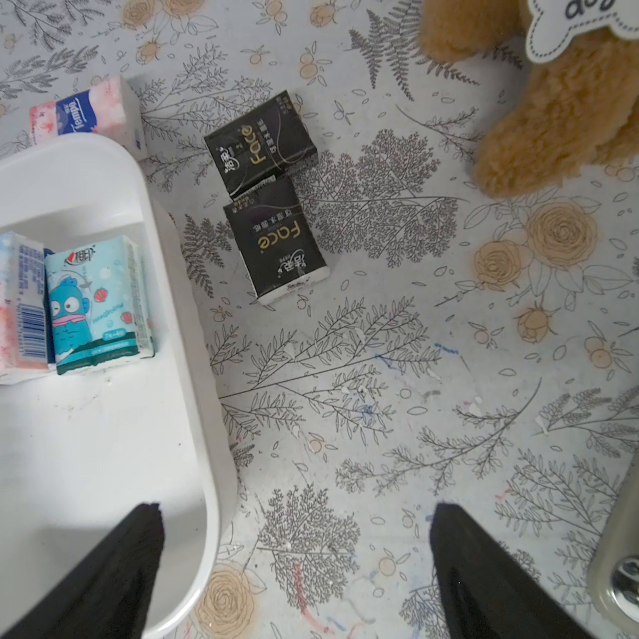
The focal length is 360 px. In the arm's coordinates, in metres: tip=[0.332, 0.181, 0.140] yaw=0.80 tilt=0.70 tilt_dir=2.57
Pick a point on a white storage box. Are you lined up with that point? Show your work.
White storage box: pixel (26, 464)
Going straight down, the gripper lands at: (332, 457)
Error right in the picture: about -0.202 m
Error up in the picture: about -0.008 m
Picture right, in the arm's axes = (cos(yaw), sin(yaw)) = (cos(0.80), sin(0.80)) = (0.697, 0.717)
Picture up, in the arm's axes = (-sin(yaw), cos(yaw)) = (-0.717, 0.697)
Move = error right * picture right + error up * picture up = -0.202 * (0.697, 0.717) + (-0.008) * (-0.717, 0.697) = (-0.135, -0.150) m
New position = tip + move = (0.332, 0.181) + (-0.135, -0.150) = (0.197, 0.031) m
Distance to move = sqrt((-0.135)^2 + (-0.150)^2) = 0.202 m
Lined up (within 0.02 m)? 0.202 >= 0.02, so no
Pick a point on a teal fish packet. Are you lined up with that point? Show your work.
Teal fish packet: pixel (93, 276)
Going straight down, the gripper lands at: (332, 457)
Error right in the picture: about -0.141 m
Error up in the picture: about 0.100 m
Picture right, in the arm's axes = (cos(yaw), sin(yaw)) = (cos(0.80), sin(0.80)) = (0.697, 0.717)
Picture up, in the arm's axes = (-sin(yaw), cos(yaw)) = (-0.717, 0.697)
Move = error right * picture right + error up * picture up = -0.141 * (0.697, 0.717) + 0.100 * (-0.717, 0.697) = (-0.170, -0.031) m
New position = tip + move = (0.332, 0.181) + (-0.170, -0.031) = (0.162, 0.150) m
Distance to move = sqrt((-0.170)^2 + (-0.031)^2) = 0.173 m
Lined up (within 0.02 m)? 0.173 >= 0.02, so no
